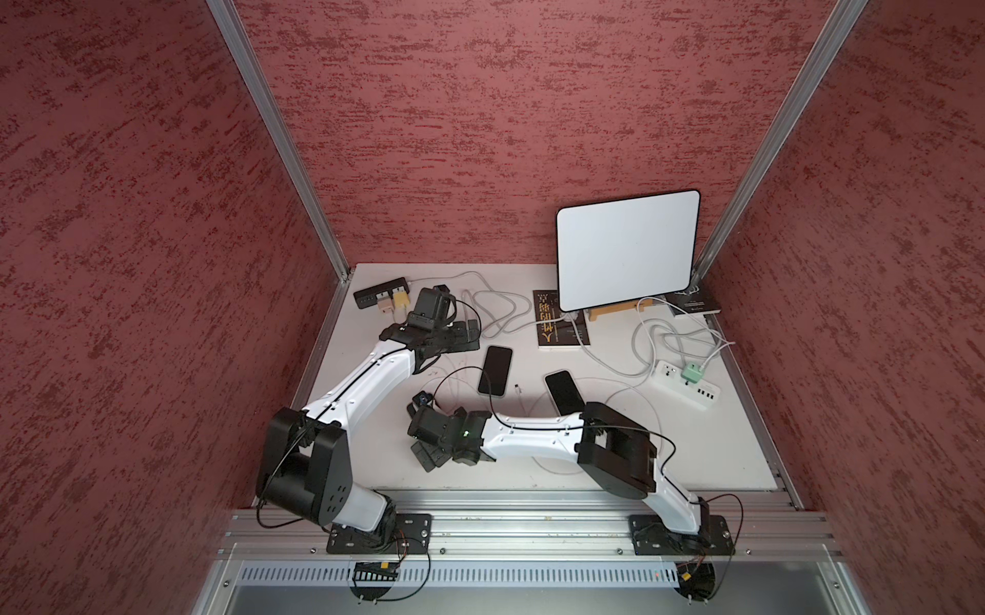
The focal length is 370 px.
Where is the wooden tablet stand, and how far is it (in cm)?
(593, 314), 108.7 cm
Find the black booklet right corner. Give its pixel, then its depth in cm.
(696, 301), 114.2 cm
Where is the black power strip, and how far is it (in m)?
(367, 298), 1.115 m
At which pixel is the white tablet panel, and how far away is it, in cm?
(628, 249), 102.8 cm
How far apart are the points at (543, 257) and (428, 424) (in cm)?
73.5
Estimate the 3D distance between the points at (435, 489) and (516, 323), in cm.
48.7
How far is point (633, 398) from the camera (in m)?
0.950
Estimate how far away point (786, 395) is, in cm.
88.9
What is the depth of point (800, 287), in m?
0.849
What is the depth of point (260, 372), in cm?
85.8
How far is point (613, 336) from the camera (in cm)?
107.0
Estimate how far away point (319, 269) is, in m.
1.136
